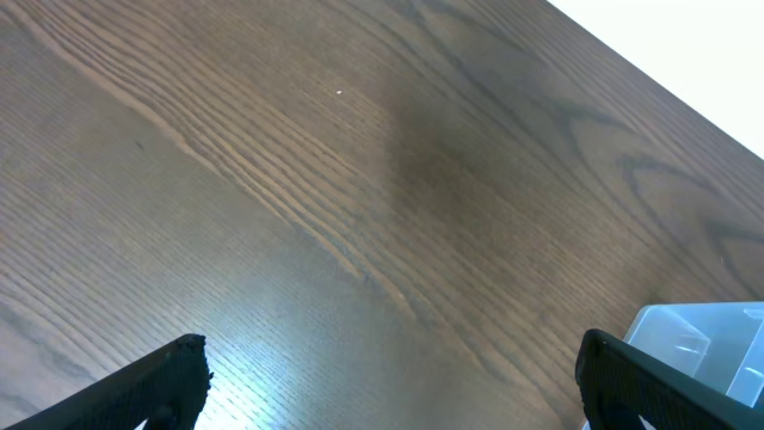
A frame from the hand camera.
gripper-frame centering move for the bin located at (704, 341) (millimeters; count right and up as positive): [287, -179]
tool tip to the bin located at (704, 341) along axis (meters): 0.189
